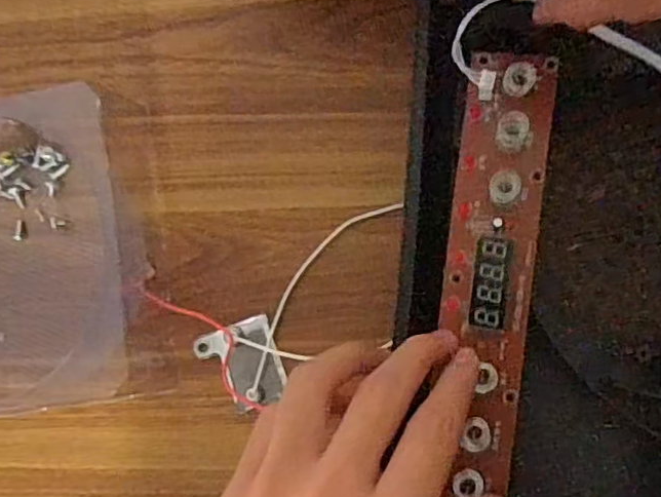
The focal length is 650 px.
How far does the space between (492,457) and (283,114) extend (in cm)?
21.7

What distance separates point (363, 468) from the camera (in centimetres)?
22.3

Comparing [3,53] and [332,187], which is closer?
[332,187]

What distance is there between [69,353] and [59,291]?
0.121 ft

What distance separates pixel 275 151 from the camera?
37.7 cm

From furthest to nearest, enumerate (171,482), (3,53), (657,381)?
(3,53)
(171,482)
(657,381)

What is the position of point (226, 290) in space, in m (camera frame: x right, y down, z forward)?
(-0.058, 0.024, 0.372)

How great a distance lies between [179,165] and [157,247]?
49 mm

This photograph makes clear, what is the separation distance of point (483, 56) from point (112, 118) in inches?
8.47

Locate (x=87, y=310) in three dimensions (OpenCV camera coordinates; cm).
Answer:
(-14.0, 3.6, 38.4)

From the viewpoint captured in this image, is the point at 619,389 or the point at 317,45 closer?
the point at 619,389

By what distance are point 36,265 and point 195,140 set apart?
0.391 feet

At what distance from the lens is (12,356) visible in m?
0.387

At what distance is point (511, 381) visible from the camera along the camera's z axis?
287 mm

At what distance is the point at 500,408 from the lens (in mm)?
286

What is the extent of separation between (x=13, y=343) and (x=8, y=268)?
4.4 cm

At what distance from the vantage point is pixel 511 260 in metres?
0.292

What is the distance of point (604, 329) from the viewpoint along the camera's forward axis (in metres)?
0.326

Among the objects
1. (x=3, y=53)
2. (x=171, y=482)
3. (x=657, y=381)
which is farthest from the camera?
(x=3, y=53)

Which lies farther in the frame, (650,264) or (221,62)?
(221,62)

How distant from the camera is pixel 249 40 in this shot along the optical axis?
1.279ft

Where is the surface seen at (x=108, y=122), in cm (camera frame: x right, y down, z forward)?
(-12.8, -7.2, 39.2)

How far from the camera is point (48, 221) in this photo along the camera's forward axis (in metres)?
0.393
